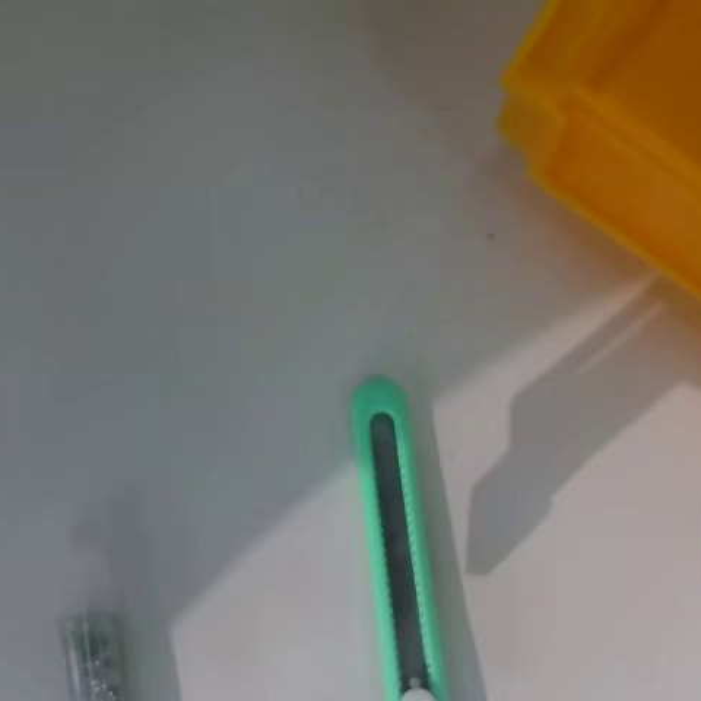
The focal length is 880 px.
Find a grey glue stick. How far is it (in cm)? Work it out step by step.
Position in the image: (92, 652)
Edges: (66, 660), (122, 654)
Size in the image = √((122 - 66)² + (660 - 654)²) = 56 px
Physical size ≈ 1.5 cm
Depth = focal length × physical size / size in the image = 880 × 1.5 / 56 = 23.6 cm
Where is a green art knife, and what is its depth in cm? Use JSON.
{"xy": [397, 557], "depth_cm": 22.9}
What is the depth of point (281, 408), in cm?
24.3
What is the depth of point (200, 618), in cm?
23.3
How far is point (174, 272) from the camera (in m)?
0.252
